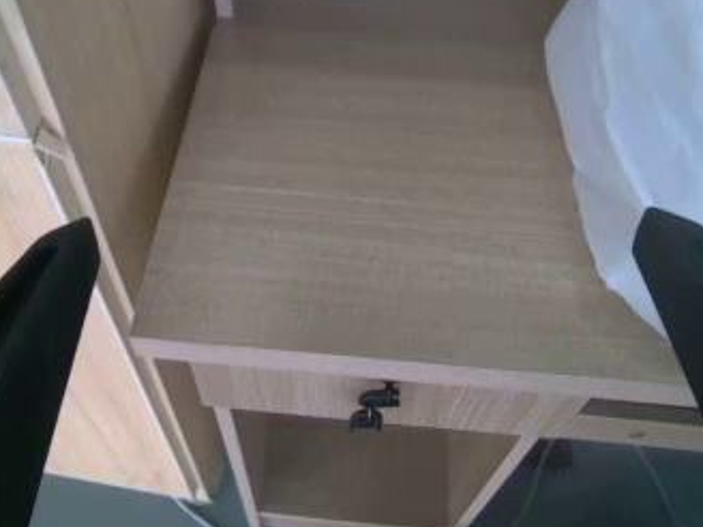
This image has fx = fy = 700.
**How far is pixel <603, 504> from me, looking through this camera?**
about 1102 mm

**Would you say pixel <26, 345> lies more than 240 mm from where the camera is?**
no

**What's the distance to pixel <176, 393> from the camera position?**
about 741 mm

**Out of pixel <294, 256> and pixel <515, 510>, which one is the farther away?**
pixel <515, 510>

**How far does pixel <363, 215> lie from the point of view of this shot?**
about 504 mm

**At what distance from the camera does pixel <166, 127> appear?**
about 570 mm

